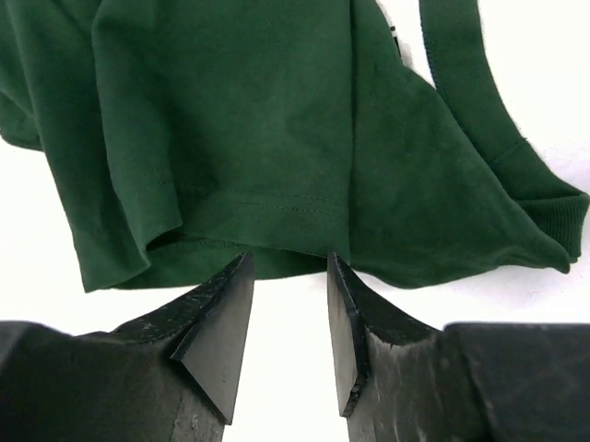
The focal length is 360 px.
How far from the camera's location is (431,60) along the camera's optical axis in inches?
6.32

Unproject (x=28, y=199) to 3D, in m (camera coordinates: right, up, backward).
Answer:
(-0.167, 0.012, -0.218)

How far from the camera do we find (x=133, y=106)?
159mm

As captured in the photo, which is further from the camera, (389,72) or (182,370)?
(389,72)

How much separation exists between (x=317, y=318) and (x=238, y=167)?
0.301ft

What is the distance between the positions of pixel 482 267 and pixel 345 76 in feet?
0.340

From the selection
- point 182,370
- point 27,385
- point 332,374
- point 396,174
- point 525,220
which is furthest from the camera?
point 332,374

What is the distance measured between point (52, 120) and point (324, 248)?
0.140 m

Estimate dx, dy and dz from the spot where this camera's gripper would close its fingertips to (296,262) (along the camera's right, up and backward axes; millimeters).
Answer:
(2, -3, -26)

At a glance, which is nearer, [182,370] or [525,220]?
[182,370]

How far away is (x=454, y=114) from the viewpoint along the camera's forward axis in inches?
6.35

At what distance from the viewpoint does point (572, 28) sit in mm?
149

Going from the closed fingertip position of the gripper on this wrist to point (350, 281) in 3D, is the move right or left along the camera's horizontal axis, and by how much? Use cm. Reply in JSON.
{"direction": "right", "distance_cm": 2.0}

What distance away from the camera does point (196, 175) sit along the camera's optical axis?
7.06 inches

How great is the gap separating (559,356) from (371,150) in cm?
14.1

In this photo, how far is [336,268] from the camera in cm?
12.4

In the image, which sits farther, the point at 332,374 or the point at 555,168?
the point at 332,374

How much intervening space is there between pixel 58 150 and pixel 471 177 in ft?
0.608

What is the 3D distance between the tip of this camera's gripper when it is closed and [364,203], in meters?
0.046

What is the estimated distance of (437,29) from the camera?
0.157 m

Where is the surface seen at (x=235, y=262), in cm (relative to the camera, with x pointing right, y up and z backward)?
(-2.4, -1.6, -13.1)

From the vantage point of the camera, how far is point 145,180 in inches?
5.98

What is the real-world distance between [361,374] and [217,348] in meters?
0.041

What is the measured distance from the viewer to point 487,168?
147 millimetres

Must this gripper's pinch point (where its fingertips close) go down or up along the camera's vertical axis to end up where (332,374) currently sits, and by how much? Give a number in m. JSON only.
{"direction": "down", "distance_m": 0.070}

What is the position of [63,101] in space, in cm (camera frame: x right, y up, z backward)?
(-11.3, 5.6, -16.9)

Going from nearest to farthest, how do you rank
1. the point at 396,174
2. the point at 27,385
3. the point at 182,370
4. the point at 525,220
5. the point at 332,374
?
the point at 27,385, the point at 182,370, the point at 525,220, the point at 396,174, the point at 332,374
